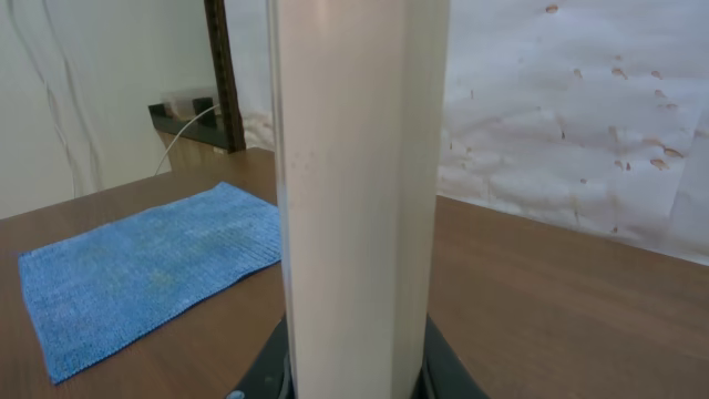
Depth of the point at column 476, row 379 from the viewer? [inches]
Approx. 10.4 in.

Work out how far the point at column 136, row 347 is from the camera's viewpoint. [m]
Approx. 0.321 m.

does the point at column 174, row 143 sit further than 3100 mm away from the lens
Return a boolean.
False

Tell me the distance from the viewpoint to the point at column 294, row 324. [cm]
Approx. 6.2 cm.

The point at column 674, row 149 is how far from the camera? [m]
Approx. 0.354 m.

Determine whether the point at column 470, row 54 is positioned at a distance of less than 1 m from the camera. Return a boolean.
True

